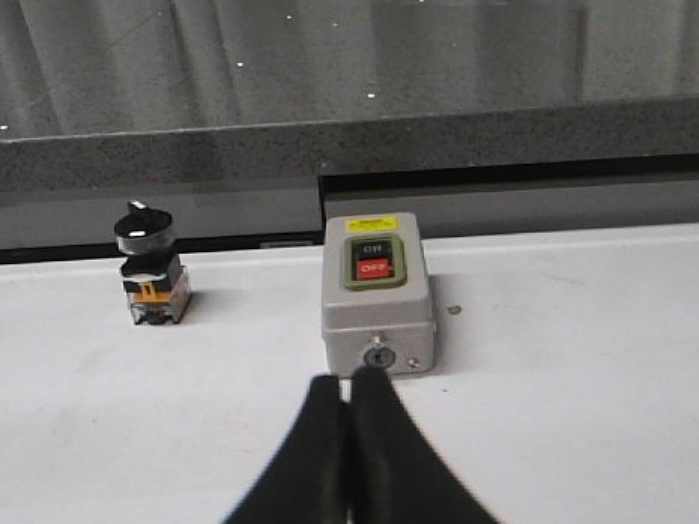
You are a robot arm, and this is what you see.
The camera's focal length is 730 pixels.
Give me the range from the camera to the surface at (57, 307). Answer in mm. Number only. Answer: 481
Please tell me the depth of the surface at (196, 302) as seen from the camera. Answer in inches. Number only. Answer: 18.4
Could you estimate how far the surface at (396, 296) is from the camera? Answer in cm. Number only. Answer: 36.6
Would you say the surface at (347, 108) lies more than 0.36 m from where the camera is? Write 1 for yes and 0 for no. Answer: 1
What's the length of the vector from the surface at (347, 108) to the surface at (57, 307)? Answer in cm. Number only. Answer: 22.8
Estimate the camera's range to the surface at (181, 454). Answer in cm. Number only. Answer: 35.5
